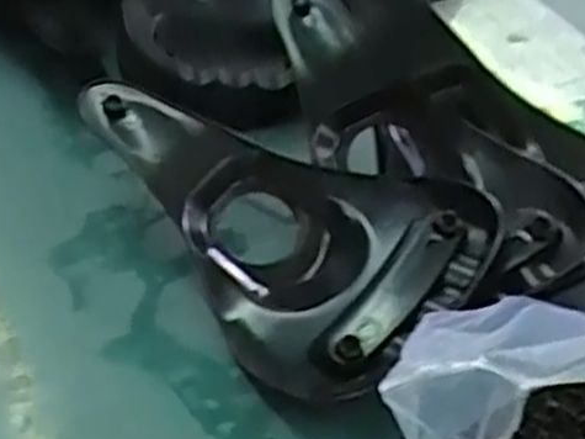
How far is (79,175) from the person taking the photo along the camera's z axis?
0.438 metres

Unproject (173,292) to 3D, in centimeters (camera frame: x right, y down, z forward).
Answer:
(-4.8, 3.0, 38.6)

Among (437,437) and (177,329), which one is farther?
(177,329)

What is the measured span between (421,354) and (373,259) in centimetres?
8.7

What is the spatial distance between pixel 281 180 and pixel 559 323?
0.461 ft

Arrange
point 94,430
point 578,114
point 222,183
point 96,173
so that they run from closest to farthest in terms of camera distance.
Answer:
point 94,430
point 222,183
point 96,173
point 578,114

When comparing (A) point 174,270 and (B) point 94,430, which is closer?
(B) point 94,430

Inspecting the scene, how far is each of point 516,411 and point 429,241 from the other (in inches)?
3.78

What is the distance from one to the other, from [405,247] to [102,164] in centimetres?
15.4

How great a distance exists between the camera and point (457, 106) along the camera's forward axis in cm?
40.2

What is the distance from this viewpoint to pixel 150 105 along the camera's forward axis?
0.399 m

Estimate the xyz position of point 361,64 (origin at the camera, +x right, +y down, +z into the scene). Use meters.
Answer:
(0.031, -0.069, 0.422)

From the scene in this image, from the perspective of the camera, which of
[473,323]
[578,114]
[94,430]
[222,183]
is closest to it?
[473,323]

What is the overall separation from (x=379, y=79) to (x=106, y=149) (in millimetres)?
129

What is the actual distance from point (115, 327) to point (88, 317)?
1.2 cm

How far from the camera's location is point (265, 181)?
39.9 centimetres

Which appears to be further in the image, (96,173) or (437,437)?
(96,173)

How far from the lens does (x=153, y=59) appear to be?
44.3 centimetres

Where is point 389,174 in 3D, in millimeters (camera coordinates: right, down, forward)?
(42, -19, 410)

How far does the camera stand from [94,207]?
41.9 centimetres

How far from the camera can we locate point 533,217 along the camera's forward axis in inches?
14.18

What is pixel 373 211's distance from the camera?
1.316ft

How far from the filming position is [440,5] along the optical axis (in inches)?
21.15
